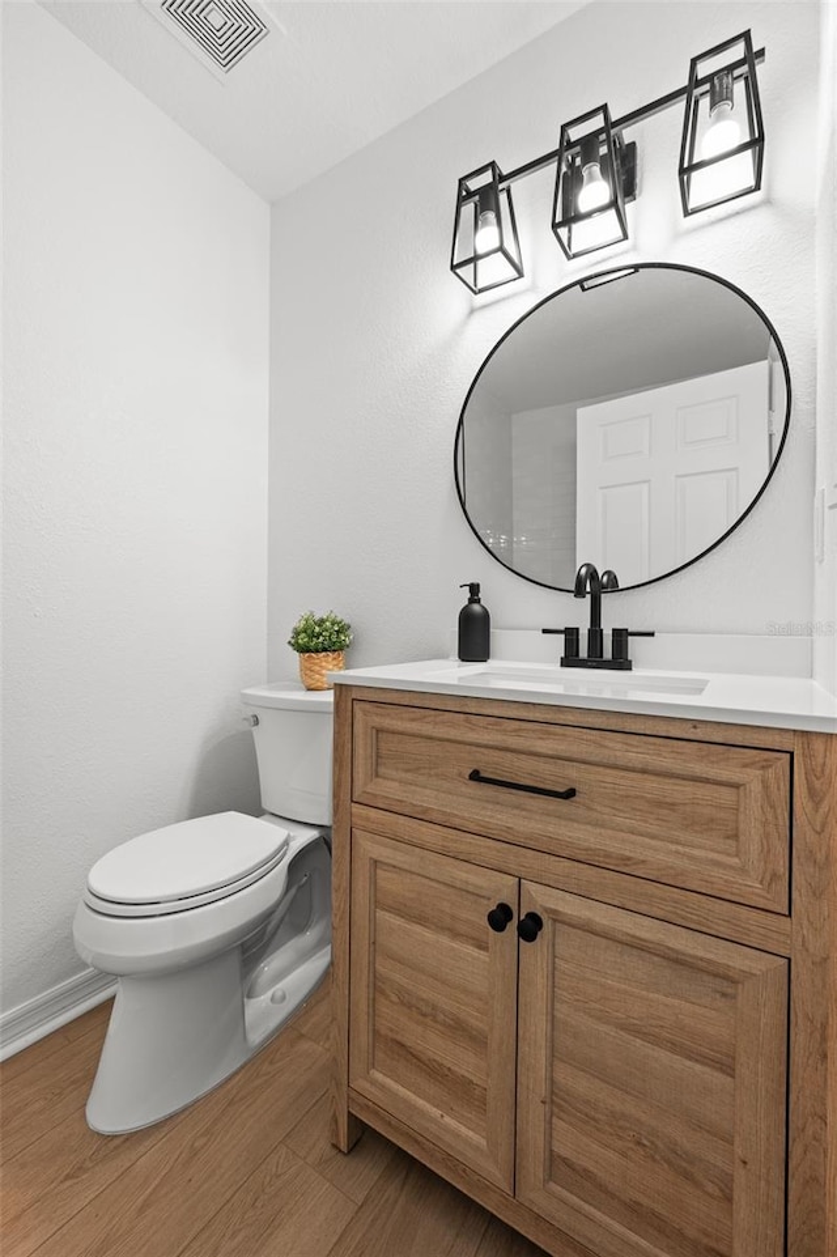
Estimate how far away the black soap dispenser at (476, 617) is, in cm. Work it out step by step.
Edge pixels: (473, 581), (473, 663)
True size ≈ 20.1 cm
Size in the image = 663 − 581 = 82 px
Focal length ≈ 590 px
Depth = focal length × true size / size in the image = 590 × 20.1 / 82 = 144.6 cm
